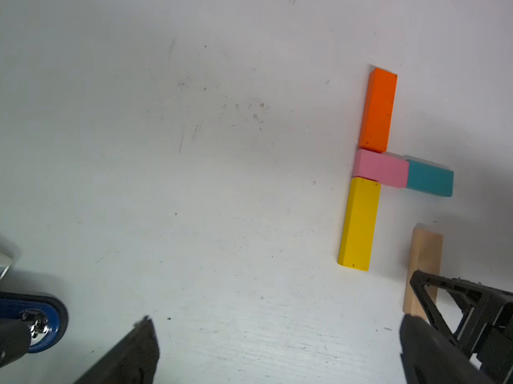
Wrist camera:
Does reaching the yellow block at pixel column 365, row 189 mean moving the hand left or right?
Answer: right
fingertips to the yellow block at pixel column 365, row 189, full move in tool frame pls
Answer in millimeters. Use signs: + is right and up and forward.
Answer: [86, -54, 191]
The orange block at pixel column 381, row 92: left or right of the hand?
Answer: right
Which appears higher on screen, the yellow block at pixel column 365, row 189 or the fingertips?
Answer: the yellow block at pixel column 365, row 189
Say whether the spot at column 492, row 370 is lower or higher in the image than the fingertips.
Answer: lower
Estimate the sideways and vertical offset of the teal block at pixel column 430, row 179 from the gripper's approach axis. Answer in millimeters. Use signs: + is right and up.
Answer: [164, -53]
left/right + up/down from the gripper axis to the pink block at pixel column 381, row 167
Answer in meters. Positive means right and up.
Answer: [0.105, -0.037]
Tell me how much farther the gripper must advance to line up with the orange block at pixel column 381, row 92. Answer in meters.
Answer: 0.254
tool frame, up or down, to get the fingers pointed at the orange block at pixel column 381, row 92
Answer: up
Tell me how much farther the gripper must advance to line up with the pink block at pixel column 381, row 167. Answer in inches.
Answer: 8.2
